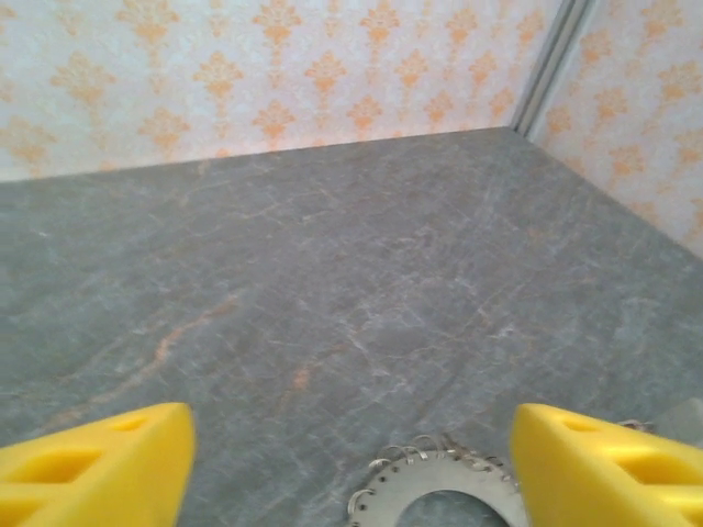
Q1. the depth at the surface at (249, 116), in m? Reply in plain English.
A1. The surface at (249, 116) is at a depth of 0.563 metres.

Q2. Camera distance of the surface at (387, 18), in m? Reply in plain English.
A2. Along the camera's viewing axis, the surface at (387, 18) is 0.566 metres out.

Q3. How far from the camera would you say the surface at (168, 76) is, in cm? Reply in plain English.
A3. The surface at (168, 76) lies at roughly 48.7 centimetres from the camera.

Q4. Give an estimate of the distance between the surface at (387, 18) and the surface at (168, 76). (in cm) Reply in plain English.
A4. In the real scene, the surface at (387, 18) and the surface at (168, 76) are separated by 29.0 centimetres, point to point.

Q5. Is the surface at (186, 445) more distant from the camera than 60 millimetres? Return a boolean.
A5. True

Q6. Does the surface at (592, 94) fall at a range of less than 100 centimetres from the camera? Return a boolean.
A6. True

